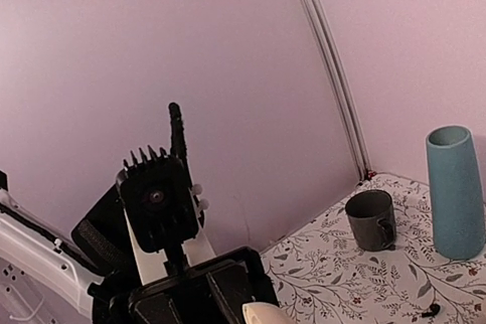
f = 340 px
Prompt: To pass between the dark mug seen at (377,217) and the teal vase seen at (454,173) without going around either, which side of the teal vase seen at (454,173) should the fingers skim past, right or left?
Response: left

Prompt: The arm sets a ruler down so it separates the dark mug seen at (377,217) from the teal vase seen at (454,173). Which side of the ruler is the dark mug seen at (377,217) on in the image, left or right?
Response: left

